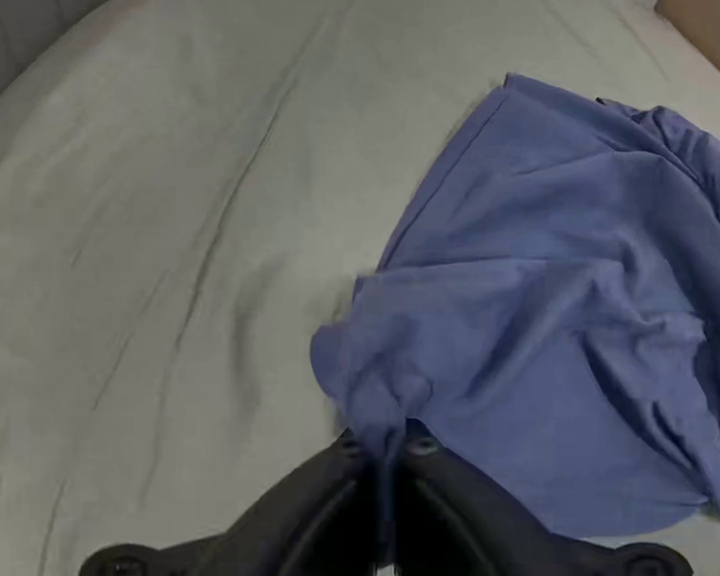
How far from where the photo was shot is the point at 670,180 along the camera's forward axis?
0.215 meters

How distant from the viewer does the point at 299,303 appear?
0.669ft

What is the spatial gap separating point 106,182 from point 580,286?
1.139 feet

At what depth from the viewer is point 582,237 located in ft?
0.704

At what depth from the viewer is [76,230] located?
0.227m

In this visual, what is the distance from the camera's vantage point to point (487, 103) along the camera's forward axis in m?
0.281

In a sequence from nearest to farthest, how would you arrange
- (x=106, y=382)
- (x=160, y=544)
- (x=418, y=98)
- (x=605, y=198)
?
(x=160, y=544), (x=106, y=382), (x=605, y=198), (x=418, y=98)

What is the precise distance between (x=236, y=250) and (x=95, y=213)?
0.131m

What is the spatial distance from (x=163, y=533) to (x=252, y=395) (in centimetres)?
8.9

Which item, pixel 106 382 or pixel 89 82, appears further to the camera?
pixel 89 82

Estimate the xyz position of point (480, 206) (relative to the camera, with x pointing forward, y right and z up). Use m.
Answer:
(0.228, 0.078, 0.053)

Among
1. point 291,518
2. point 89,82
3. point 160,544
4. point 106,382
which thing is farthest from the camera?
point 89,82

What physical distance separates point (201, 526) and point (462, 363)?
15.3 centimetres

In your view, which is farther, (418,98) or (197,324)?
(418,98)

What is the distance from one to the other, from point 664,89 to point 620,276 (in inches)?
16.32

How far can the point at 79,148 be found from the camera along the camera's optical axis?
0.272 meters

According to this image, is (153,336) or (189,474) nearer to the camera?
(189,474)

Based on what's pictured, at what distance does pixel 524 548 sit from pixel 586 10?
830 millimetres

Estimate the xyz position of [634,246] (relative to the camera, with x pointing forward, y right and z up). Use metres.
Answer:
(0.211, 0.189, 0.027)

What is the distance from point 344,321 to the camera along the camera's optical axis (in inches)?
7.37

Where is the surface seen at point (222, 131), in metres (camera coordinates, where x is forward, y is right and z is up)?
(0.273, -0.114, 0.125)

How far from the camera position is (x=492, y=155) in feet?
0.827

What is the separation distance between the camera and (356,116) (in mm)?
280
